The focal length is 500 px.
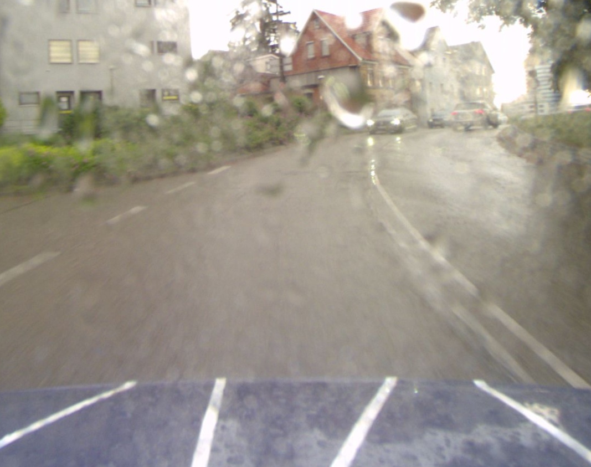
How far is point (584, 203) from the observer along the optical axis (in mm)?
9158

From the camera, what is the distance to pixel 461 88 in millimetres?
60399

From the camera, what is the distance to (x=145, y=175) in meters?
12.3

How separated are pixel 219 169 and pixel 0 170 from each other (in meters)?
6.02

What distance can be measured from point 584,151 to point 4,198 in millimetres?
13005

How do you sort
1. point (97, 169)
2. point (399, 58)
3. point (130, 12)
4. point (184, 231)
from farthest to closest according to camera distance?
point (399, 58) → point (130, 12) → point (97, 169) → point (184, 231)

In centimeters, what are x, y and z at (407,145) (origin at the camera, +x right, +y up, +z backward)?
(414, 340, -1976)

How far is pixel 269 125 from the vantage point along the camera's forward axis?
21.3m

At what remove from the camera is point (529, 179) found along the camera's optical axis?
1171cm

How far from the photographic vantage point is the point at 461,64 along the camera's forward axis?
197ft

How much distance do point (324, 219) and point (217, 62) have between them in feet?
126

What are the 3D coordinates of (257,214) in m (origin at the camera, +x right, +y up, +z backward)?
(-0.67, 0.33, -8.48)

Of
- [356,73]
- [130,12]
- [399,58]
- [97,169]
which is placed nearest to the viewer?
[97,169]

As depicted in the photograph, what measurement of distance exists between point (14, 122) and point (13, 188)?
16305mm

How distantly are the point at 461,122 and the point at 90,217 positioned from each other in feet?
77.3

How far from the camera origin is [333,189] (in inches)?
426

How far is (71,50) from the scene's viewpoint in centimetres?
2424

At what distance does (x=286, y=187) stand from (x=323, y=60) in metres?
34.3

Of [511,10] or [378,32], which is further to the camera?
[378,32]

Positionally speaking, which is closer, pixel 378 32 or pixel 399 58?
pixel 378 32

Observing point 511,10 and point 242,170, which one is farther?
point 511,10

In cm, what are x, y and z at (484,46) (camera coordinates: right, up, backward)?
(2331, 2332, -6361)

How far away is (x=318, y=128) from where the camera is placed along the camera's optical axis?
1008 inches
